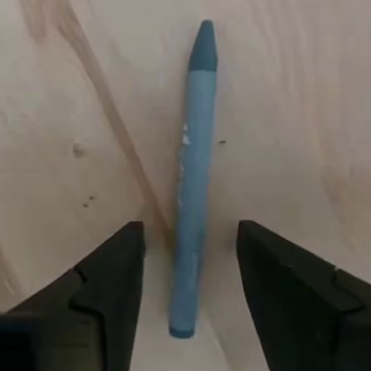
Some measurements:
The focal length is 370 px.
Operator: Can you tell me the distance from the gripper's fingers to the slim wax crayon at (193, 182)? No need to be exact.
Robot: 0.02 m
